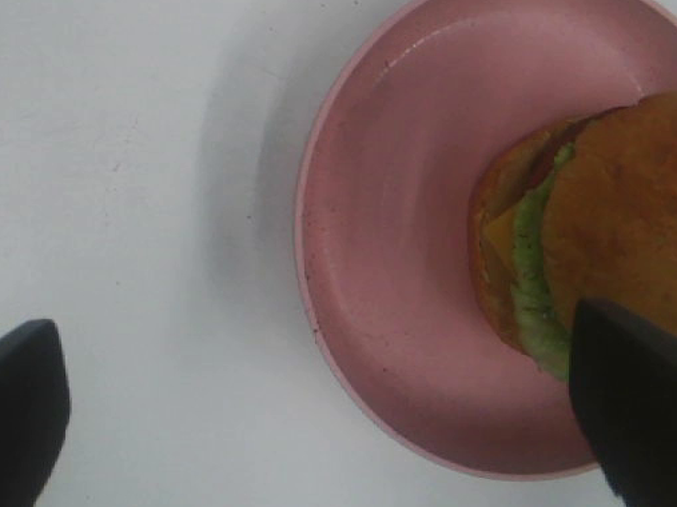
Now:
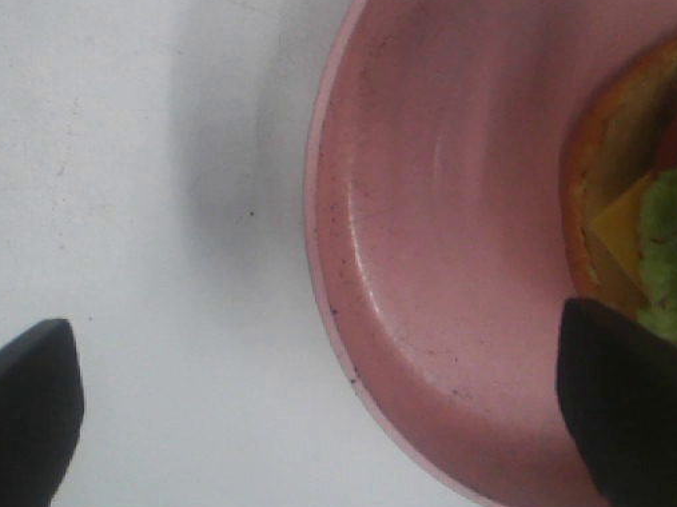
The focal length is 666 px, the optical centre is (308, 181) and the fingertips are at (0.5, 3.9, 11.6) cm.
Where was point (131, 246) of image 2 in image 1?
[158, 231]
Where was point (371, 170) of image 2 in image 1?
[339, 193]
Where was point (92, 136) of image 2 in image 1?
[143, 146]
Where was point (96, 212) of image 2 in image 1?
[137, 202]
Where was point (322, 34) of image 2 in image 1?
[314, 96]
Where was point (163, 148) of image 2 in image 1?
[192, 161]
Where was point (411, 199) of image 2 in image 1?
[365, 219]
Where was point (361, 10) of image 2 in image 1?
[343, 82]
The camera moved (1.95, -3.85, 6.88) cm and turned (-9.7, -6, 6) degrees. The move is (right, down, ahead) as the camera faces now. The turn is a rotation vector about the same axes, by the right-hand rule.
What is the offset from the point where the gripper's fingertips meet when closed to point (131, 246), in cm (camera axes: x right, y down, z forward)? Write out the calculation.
In image 1: (158, 231)
Lens distortion: small
Without the rotation = (158, 231) rotated by (9.7, 6, -6) degrees = (230, 130)
Disparity in y = 130 - 246 = -116 px
Pixels from centre = 130 - 181 = -51 px
Depth = (focal length * move down - pixels from centre * move ahead) / disparity = (666 * (-3.85) - (-51) * 6.88) / (-116) = (-2564.1 - (-350.88)) / (-116) = -2213.22 / (-116) = 19.1 cm
Right of the camera = (x - centre x) * depth / focal length = (131 - 308) * 19.1 / 666 = -5.1 cm
Down from the camera = (y - centre y) * depth / focal length = (246 - 181) * 19.1 / 666 = 1.9 cm
From the fingertips = (right, down, depth) - fingertips = (-5.1, 1.9, 19.1) - (0.5, 3.9, 11.6) = (-5.6, -2.0, 7.5) cm
Between the fingers? no
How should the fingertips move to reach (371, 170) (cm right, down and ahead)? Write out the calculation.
In image 1: (339, 193)
Lens distortion: small
Without the rotation = (339, 193) rotated by (9.7, 6, -6) degrees = (405, 72)
Disparity in y = 72 - 170 = -98 px
Pixels from centre = 72 - 181 = -109 px
Depth = (focal length * move down - pixels from centre * move ahead) / disparity = (666 * (-3.85) - (-109) * 6.88) / (-98) = (-2564.1 - (-749.92)) / (-98) = -1814.18 / (-98) = 18.5 cm
Right of the camera = (x - centre x) * depth / focal length = (371 - 308) * 18.5 / 666 = 1.8 cm
Down from the camera = (y - centre y) * depth / focal length = (170 - 181) * 18.5 / 666 = -0.3 cm
From the fingertips = (right, down, depth) - fingertips = (1.8, -0.3, 18.5) - (0.5, 3.9, 11.6) = (1.3, -4.2, 6.9) cm
Between the fingers? no
